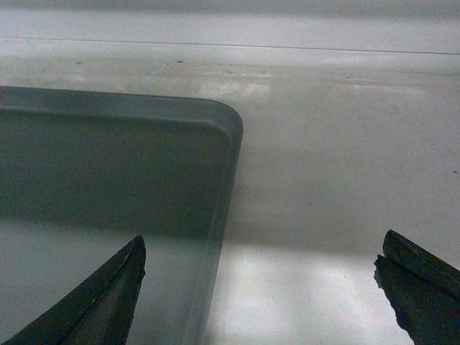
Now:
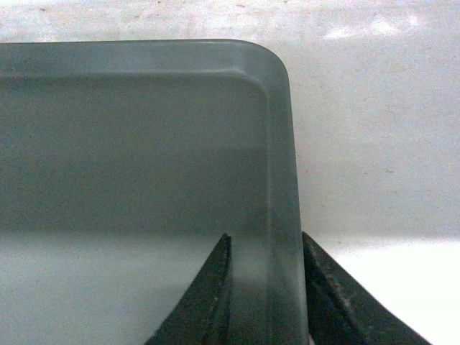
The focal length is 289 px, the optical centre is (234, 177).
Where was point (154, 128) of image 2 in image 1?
[145, 158]
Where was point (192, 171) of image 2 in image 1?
[166, 190]
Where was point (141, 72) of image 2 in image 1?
[143, 117]
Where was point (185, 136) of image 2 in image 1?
[166, 165]
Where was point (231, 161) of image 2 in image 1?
[195, 186]
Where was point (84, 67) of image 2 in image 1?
[102, 110]
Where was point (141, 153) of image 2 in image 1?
[133, 175]
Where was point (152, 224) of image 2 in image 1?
[131, 223]
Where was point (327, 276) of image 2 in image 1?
on the gripper
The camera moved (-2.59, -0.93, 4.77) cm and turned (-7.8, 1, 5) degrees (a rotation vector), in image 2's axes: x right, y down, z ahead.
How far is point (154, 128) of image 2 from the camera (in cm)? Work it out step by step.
Same point in image 1: (145, 158)
Lens distortion: small
With the camera's turn undone = (145, 158) rotated by (7.8, -1, -5) degrees = (135, 126)
Shift in x = 135 - 154 = -19 px
Pixels from centre = 135 - 234 = -99 px
Depth = (focal length × move right - pixels from centre × move ahead) / shift = (289 × (-2.59) - (-99) × 4.77) / (-19) = (-748.51 - (-472.23)) / (-19) = -276.28 / (-19) = 14.5 cm
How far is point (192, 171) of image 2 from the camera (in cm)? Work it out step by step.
Same point in image 1: (166, 190)
Lens distortion: small
With the camera's turn undone = (166, 190) rotated by (7.8, -1, -5) degrees = (160, 157)
Shift in x = 160 - 192 = -32 px
Pixels from centre = 160 - 234 = -74 px
Depth = (focal length × move right - pixels from centre × move ahead) / shift = (289 × (-2.59) - (-74) × 4.77) / (-32) = (-748.51 - (-352.98)) / (-32) = -395.53 / (-32) = 12.4 cm
